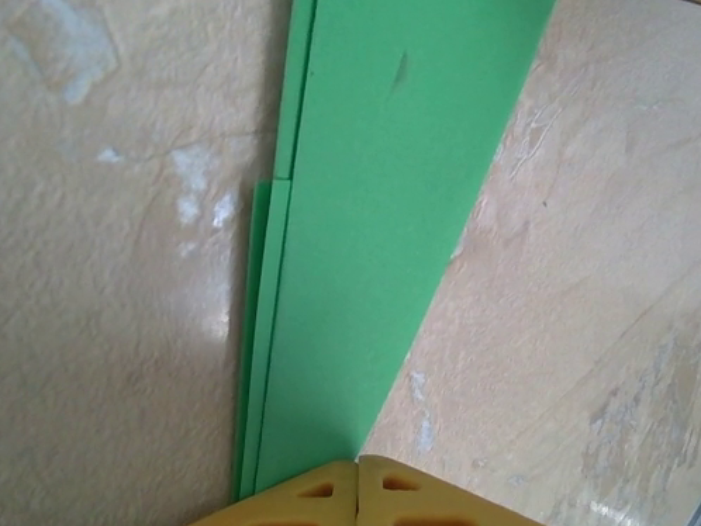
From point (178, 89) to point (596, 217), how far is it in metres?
0.11

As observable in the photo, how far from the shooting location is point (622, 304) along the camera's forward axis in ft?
0.51

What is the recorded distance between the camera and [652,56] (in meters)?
0.14

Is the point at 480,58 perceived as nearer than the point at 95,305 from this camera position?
No

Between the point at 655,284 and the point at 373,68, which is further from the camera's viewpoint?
the point at 655,284

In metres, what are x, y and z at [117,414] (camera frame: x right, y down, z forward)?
(-0.028, 0.018, 0.065)

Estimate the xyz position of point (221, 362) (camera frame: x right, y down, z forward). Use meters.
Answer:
(-0.017, 0.013, 0.073)

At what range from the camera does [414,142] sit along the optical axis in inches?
3.35

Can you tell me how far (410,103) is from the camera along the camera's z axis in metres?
0.08

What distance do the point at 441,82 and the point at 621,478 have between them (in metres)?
0.16

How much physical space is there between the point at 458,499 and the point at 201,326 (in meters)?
0.04

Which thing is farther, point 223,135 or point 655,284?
point 655,284

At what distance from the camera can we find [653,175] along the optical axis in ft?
0.49

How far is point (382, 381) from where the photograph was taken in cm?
9.3

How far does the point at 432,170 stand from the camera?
0.291 ft

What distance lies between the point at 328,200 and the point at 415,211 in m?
0.02

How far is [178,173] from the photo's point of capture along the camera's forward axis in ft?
0.21

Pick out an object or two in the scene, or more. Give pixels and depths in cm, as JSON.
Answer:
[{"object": "paper", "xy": [383, 161], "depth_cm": 8.2}]
